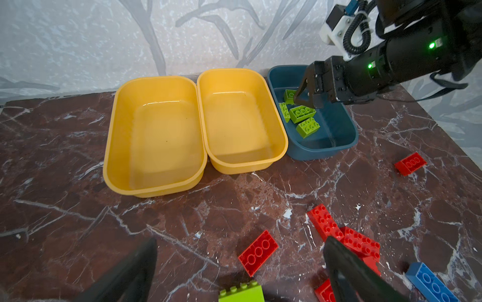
**Question:** Would it be correct to say the upside-down red brick at (258,252) sits farther from the lens than the green bricks at (303,113)?
**Answer:** no

**Question:** Which sideways error, left or right from the camera's view, does the gripper have when the green bricks at (303,113) is the reference?
**Answer:** left

**Question:** If the green bricks at (303,113) were put where the upside-down red brick at (258,252) is and the upside-down red brick at (258,252) where the green bricks at (303,113) is, would the upside-down red brick at (258,252) be moving toward the camera?
**Answer:** no

**Question:** Measuring in pixels up from the bottom edge of the photo, is the green bricks at (303,113) at a greater height than the upside-down red brick at (258,252)?
**Answer:** yes

